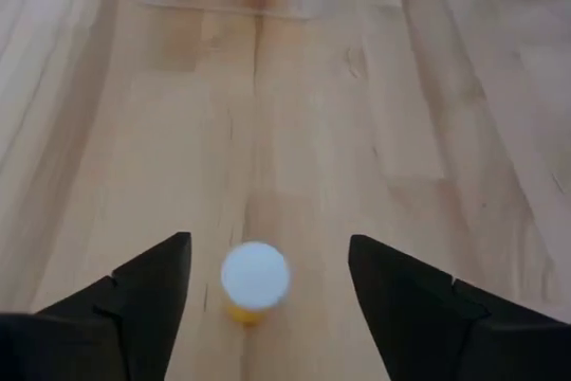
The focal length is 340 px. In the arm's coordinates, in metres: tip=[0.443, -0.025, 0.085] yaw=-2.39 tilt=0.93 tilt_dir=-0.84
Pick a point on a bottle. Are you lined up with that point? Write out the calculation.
Bottle: at (256, 280)
Where the gripper would land if it went straight down: (270, 280)
Offset right in the image ≈ -0.006 m
Offset up in the image ≈ 0.000 m
Image right, in the arm's axes = (cos(yaw), sin(yaw)) = (cos(-2.39), sin(-2.39)) = (-0.731, -0.683)
Image up, in the arm's axes = (-sin(yaw), cos(yaw)) = (0.683, -0.731)
Move = offset right × image right + offset up × image up = -0.006 × (-0.731, -0.683) + 0.000 × (0.683, -0.731) = (0.004, 0.004) m
Goal = tip + move = (0.443, -0.025) + (0.004, 0.004) = (0.447, -0.021) m
Length of the move = √(0.004² + 0.004²) = 0.006 m
Lined up (within 0.02 m)? 0.006 < 0.02, so yes
